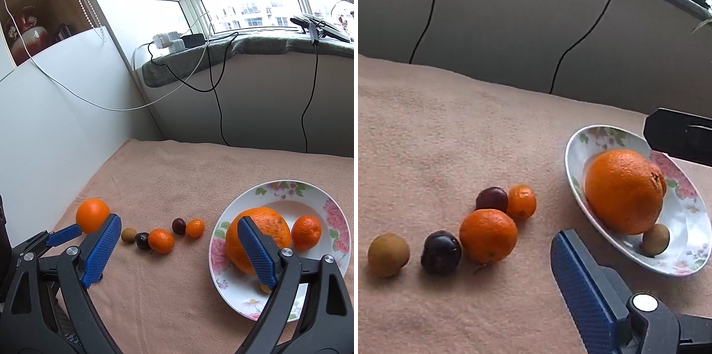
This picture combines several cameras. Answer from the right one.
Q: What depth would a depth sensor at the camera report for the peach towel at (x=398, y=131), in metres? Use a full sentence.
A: In camera coordinates, the peach towel at (x=398, y=131) has a depth of 0.268 m.
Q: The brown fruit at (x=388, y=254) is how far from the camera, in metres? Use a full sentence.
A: The distance between the lens and the brown fruit at (x=388, y=254) is 0.178 m.
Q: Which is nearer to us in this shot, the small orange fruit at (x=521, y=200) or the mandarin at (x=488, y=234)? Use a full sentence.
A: Comparing the small orange fruit at (x=521, y=200) and the mandarin at (x=488, y=234), the smaller distance from the camera belongs to the mandarin.
